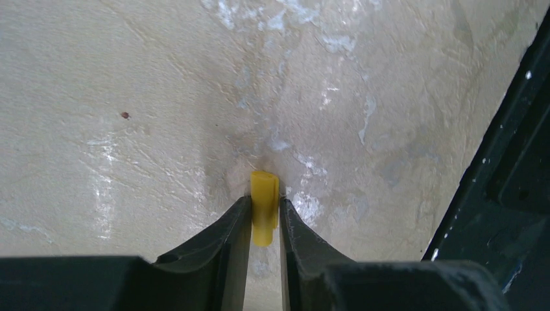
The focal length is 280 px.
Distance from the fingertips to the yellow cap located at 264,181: 0.6 inches.
